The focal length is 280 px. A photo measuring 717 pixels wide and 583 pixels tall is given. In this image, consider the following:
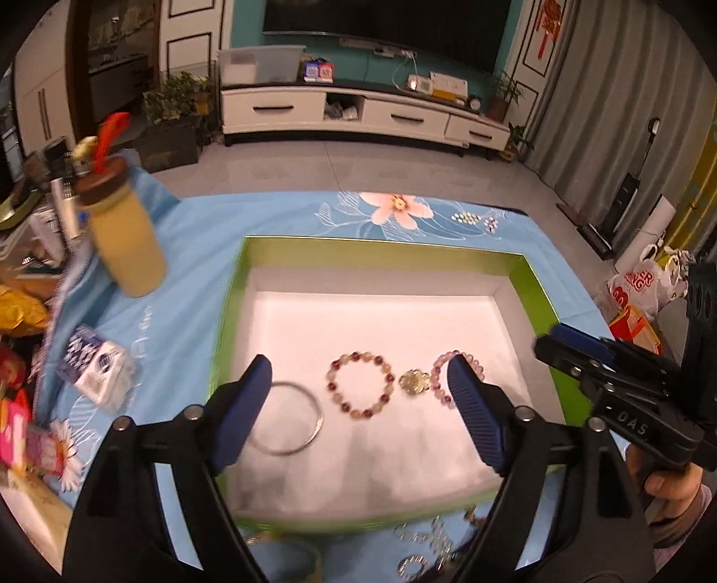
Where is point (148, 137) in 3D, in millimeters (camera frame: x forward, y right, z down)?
(1019, -1151, -805)

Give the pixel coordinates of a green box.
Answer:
(229, 287)

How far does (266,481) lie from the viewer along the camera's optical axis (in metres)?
0.156

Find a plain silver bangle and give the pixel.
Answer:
(287, 417)

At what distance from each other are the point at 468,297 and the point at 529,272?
0.079 meters

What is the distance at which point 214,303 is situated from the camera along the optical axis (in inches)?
9.62

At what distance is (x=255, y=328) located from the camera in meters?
0.237

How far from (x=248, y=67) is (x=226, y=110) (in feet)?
0.957

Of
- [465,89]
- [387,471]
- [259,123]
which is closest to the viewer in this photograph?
[387,471]

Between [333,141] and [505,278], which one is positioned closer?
[505,278]

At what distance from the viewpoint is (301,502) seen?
0.151 m

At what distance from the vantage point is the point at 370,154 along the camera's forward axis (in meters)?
1.575

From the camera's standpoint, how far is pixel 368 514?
0.495ft

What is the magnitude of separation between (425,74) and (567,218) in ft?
4.987

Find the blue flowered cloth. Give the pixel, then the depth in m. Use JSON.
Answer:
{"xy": [197, 251], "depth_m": 0.283}

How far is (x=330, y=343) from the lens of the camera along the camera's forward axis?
9.50 inches

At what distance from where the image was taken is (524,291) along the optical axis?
0.835 ft

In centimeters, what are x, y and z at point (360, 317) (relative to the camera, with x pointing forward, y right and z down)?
(26.5, 0.2, 3.1)

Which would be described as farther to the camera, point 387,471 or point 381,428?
point 381,428

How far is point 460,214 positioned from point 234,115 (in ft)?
4.902
